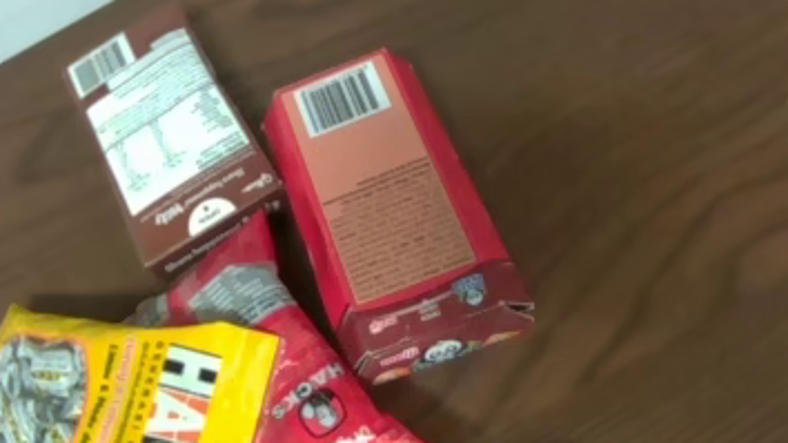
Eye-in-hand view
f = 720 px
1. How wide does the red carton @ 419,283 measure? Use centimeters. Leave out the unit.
7.9
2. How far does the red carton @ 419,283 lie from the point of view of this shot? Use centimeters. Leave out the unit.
29.3
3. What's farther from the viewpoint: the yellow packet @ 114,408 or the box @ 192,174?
box
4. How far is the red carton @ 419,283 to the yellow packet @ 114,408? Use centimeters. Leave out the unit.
13.2
